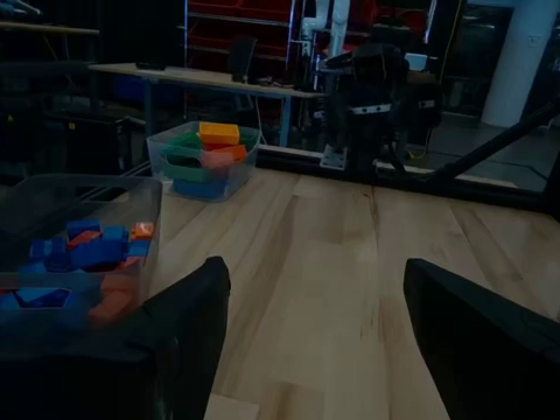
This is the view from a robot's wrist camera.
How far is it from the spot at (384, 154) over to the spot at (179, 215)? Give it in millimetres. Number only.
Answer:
406
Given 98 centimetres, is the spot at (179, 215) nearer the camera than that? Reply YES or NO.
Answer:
YES
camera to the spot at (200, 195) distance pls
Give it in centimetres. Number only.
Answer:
58.9
